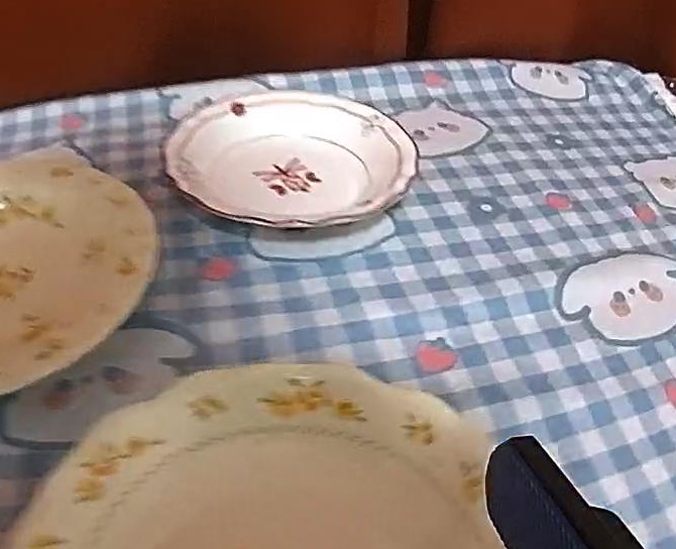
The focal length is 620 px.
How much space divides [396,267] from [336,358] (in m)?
0.085

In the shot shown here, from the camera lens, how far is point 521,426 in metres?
0.308

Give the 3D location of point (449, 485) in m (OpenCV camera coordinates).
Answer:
(0.051, 0.091, 0.257)

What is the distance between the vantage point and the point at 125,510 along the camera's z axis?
0.779 ft

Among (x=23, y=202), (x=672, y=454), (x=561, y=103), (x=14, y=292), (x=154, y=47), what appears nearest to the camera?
(x=672, y=454)

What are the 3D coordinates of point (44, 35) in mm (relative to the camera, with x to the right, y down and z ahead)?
(-252, -213, 475)

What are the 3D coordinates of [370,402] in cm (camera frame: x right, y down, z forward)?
(1.6, 5.7, 27.7)

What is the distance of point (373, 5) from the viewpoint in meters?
0.540

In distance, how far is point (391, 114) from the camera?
0.542 metres

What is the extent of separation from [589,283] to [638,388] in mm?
87

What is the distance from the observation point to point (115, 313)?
0.298m

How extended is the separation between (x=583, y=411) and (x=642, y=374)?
0.054m

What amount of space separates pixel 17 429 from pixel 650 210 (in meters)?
0.477

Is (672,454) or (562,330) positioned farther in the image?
(562,330)

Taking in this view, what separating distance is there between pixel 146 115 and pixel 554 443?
16.48 inches

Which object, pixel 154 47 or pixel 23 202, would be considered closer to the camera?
pixel 23 202

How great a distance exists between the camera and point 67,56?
49.5cm

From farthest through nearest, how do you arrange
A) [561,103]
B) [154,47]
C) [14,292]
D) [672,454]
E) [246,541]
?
[561,103], [154,47], [14,292], [672,454], [246,541]

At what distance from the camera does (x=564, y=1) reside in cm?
60.3

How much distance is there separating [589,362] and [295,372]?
181mm

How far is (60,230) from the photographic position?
37.3 centimetres

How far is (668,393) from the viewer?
1.080 ft

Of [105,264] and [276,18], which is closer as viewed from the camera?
[105,264]
